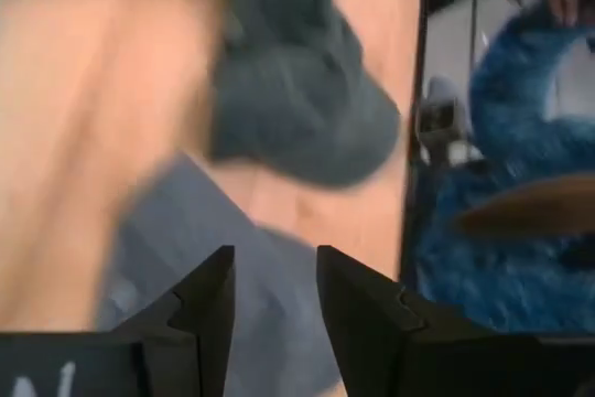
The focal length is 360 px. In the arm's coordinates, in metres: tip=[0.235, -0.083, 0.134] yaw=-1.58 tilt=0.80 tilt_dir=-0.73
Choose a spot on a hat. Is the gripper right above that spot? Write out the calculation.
Hat: at (306, 115)
Spot straight below the gripper: (130, 274)
Error right in the image: about 0.127 m
Error up in the image: about 0.131 m
Image right, in the arm's axes = (cos(yaw), sin(yaw)) = (cos(-1.58), sin(-1.58)) = (-0.009, -1.000)
Image up, in the arm's axes = (-sin(yaw), cos(yaw)) = (1.000, -0.009)
Move = error right * image right + error up * image up = 0.127 * (-0.009, -1.000) + 0.131 * (1.000, -0.009) = (0.130, -0.128) m
New position = tip + move = (0.235, -0.083) + (0.130, -0.128) = (0.365, -0.211) m
Length of the move = sqrt(0.130^2 + (-0.128)^2) = 0.182 m
Lined up (within 0.02 m)? 0.182 >= 0.02, so no
